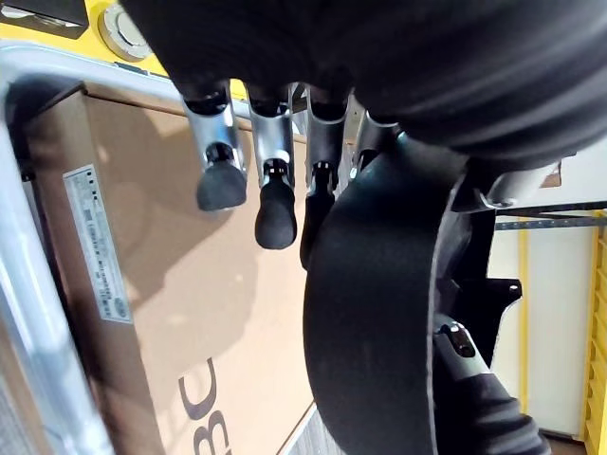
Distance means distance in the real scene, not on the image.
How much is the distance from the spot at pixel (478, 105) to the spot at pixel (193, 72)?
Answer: about 7.0 cm
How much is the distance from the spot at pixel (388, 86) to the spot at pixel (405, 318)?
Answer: about 6.0 cm
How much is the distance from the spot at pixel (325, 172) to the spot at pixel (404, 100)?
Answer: about 7.1 cm
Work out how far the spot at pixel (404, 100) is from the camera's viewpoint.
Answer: about 5.7 cm
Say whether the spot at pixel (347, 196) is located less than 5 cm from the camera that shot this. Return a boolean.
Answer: false
